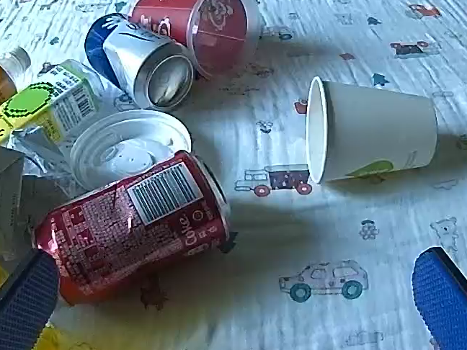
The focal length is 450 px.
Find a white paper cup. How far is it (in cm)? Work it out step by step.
Pixel: (370, 132)
Edge pixels: (372, 86), (372, 176)
Size in pixels = 176 - 86 = 90 px
Actual size ~ 6.1 cm
Distance = focal length * actual size / size in pixels = 450 * 6.1 / 90 = 30.5 cm
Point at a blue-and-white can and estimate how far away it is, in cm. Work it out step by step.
Pixel: (140, 64)
Edge pixels: (124, 90), (153, 32)
Size in pixels = sqrt((153 - 124)**2 + (90 - 32)**2) = 65 px
Actual size ~ 5.3 cm
Distance = focal length * actual size / size in pixels = 450 * 5.3 / 65 = 36.7 cm
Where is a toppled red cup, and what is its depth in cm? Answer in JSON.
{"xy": [208, 28], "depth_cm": 38.2}
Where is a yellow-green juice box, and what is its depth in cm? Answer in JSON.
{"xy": [46, 104], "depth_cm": 34.8}
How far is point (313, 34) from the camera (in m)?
0.461
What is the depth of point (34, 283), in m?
0.096
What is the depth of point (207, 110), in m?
0.387
